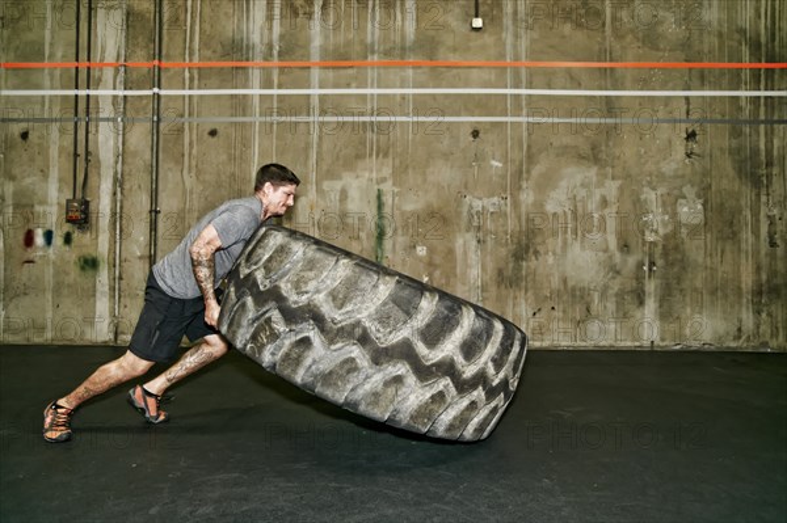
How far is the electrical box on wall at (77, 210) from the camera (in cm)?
379.5
